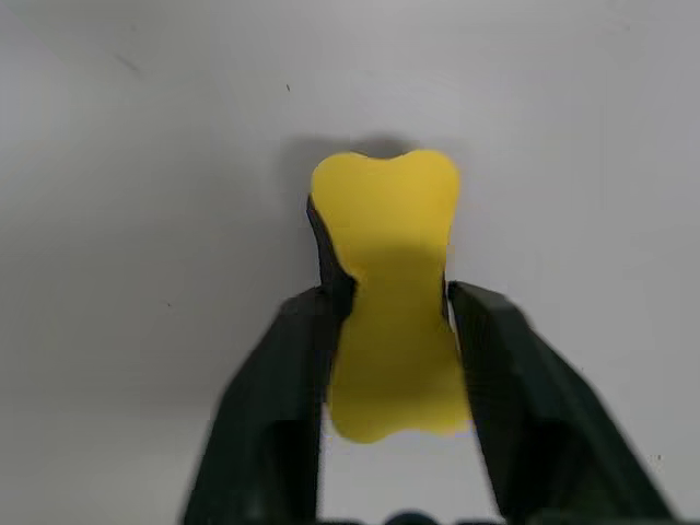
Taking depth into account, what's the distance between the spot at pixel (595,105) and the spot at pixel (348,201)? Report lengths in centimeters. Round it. 8 centimeters
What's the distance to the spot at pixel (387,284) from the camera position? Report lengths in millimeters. 96 millimeters
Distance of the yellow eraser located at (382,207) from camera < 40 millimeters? No
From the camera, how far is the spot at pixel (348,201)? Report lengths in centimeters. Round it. 10 centimeters
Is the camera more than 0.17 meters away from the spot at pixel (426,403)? No
